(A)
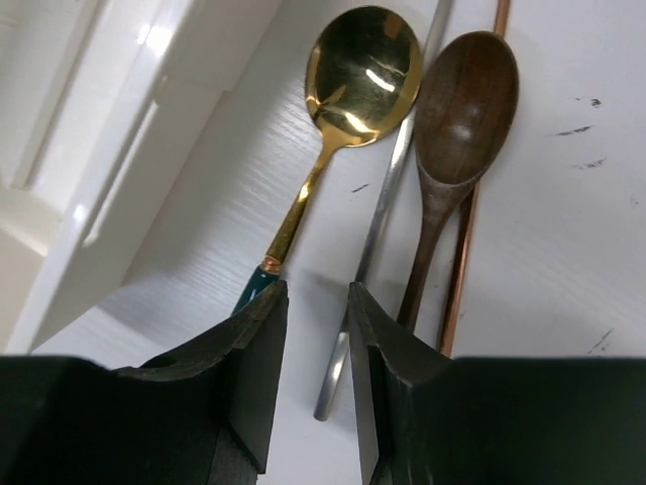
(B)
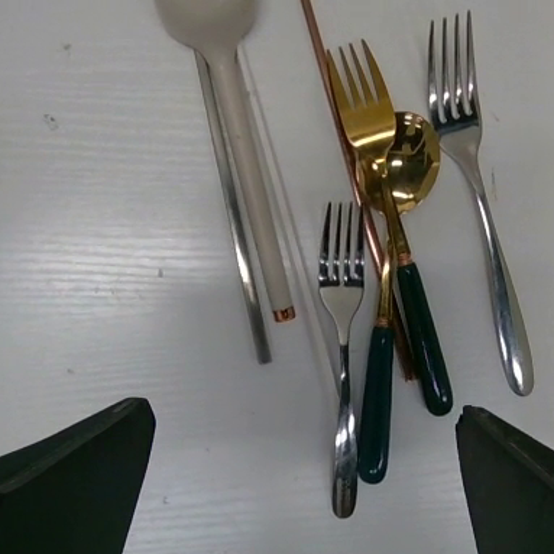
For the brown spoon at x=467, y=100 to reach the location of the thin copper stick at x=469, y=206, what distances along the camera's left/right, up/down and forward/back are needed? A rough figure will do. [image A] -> Right: 8 millimeters, down: 33 millimeters and forward: 23 millimeters
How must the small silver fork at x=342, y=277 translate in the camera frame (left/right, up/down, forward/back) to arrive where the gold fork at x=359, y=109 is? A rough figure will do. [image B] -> Right: 7 millimeters, up: 75 millimeters and back: 23 millimeters
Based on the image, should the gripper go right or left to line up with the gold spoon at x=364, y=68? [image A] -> Right
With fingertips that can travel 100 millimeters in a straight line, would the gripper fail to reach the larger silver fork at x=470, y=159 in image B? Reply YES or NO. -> YES
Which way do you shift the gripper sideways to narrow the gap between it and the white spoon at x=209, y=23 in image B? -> Left
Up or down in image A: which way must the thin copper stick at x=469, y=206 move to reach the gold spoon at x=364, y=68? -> Up
